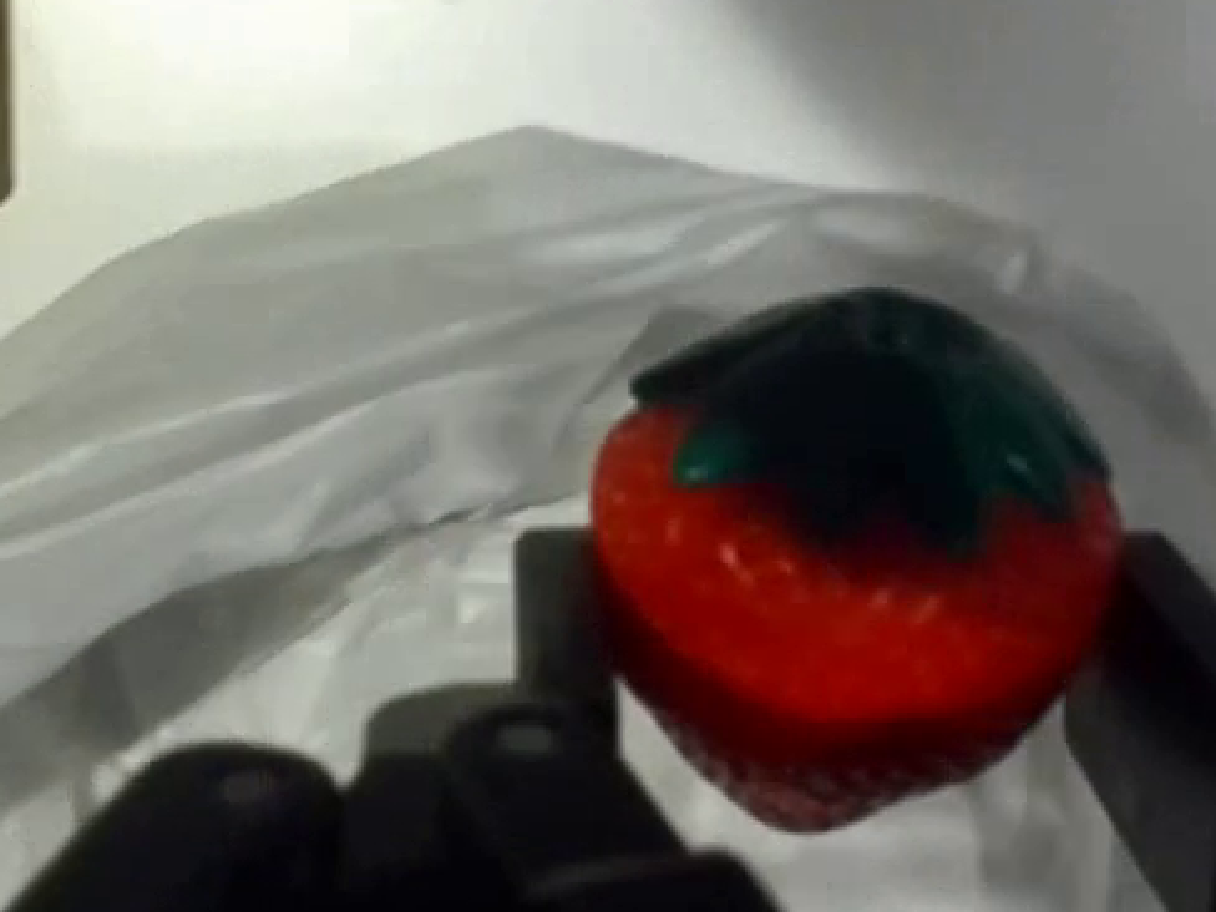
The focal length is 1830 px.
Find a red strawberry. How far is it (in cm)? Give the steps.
Pixel: (853, 581)
Opposite edges: (768, 310), (945, 786)
Size in pixels = √((945 - 768)² + (786 - 310)²) = 508 px
True size ≈ 4.6 cm
Distance = focal length × true size / size in pixels = 1830 × 4.6 / 508 = 16.6 cm
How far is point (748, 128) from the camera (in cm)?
28.0
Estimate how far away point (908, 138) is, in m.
0.278
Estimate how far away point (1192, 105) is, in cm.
27.2
